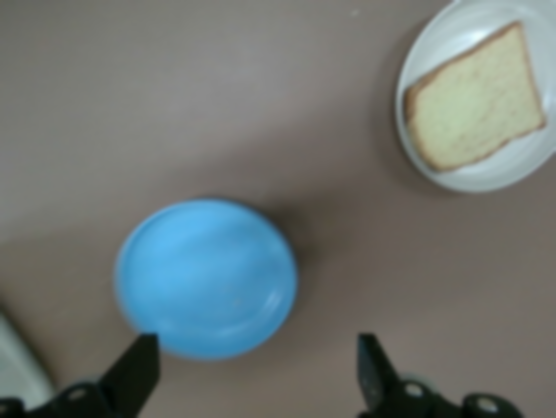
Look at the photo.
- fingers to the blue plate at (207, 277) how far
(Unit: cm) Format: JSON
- {"result_cm": 24.7}
